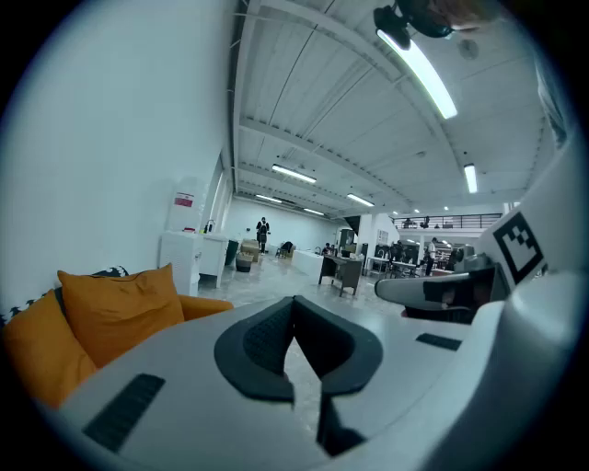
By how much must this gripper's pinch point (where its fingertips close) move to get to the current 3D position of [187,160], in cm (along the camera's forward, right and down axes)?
(92.7, -100.9, -71.9)

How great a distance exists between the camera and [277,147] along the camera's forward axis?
2.771 meters

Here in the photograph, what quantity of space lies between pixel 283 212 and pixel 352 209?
2.474 metres

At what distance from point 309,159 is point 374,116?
1.716 m

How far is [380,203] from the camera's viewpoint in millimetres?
4374

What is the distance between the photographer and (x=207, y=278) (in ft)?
6.886

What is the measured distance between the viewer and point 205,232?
6.746 ft

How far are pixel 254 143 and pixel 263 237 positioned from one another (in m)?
2.770

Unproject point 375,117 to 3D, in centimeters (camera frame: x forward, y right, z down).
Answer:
(151.4, 120.4, -167.4)

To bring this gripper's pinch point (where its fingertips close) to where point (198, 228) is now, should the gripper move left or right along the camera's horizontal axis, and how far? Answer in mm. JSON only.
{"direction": "left", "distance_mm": 852}

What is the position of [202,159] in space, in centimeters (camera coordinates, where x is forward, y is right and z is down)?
(138.5, -109.9, -86.0)

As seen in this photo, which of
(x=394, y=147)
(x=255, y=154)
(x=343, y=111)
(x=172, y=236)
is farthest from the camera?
(x=255, y=154)

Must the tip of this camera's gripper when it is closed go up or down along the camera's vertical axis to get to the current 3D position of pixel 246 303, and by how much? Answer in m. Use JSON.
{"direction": "down", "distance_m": 0.900}

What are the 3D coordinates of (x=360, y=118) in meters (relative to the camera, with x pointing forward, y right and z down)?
(1.618, 1.009, -1.697)

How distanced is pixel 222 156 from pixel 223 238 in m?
2.103

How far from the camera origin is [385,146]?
2.023 m

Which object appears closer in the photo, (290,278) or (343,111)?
(343,111)

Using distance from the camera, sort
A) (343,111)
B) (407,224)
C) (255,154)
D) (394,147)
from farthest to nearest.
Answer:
(407,224)
(255,154)
(394,147)
(343,111)

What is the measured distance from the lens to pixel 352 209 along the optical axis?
4801 mm

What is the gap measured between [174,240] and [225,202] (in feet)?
11.798

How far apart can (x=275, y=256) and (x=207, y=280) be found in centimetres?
269.5

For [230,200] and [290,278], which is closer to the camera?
[290,278]

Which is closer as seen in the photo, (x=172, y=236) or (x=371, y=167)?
(x=172, y=236)

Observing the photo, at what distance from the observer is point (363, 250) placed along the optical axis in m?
4.458

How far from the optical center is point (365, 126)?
173.8cm

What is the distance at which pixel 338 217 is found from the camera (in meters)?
4.847

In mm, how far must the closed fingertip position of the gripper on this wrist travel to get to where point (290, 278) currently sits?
3268
